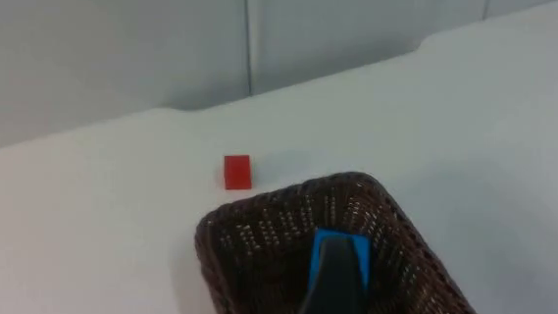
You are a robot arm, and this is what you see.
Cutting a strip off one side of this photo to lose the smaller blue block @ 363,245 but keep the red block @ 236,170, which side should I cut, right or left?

right

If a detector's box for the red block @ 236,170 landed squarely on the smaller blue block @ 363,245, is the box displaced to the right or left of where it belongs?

right

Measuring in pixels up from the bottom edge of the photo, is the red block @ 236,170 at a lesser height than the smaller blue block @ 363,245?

no

